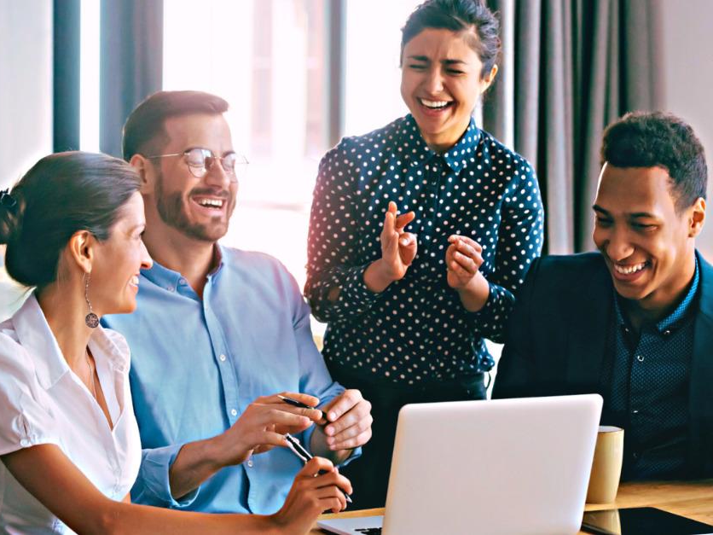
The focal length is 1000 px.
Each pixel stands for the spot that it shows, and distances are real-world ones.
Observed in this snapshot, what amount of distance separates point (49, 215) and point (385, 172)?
95cm

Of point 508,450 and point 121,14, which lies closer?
point 508,450

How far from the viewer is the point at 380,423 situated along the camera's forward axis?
2347 mm

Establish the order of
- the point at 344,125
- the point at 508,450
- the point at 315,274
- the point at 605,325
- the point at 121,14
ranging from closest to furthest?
the point at 508,450 < the point at 605,325 < the point at 315,274 < the point at 121,14 < the point at 344,125

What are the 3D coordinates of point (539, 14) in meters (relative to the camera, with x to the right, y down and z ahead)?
(0.67, -0.93, 3.68)

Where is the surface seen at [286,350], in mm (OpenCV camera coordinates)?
(-146, 172, 2076)

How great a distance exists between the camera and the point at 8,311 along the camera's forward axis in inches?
114

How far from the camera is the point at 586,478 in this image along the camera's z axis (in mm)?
1496

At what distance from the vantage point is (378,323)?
2.31 m

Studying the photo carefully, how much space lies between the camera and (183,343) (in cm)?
195

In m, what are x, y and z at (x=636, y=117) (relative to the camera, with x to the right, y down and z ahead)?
(0.57, -0.31, 2.03)

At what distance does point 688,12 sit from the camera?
3854 millimetres

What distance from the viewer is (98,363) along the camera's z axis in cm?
168

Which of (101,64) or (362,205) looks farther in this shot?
(101,64)

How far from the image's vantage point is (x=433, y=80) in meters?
2.25

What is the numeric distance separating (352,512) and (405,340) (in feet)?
2.57

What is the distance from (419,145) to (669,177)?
62 centimetres

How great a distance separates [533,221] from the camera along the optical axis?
2342 mm

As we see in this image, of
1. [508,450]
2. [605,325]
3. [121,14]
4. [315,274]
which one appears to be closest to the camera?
[508,450]

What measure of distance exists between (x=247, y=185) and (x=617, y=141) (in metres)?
1.74

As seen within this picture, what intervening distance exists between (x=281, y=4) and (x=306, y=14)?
9cm

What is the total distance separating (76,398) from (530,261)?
1.18 metres
